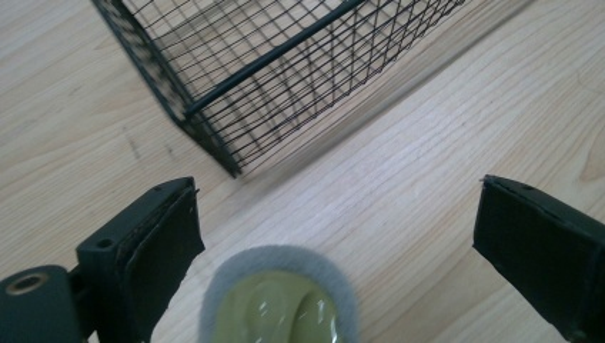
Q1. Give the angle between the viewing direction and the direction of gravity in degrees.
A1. ~20°

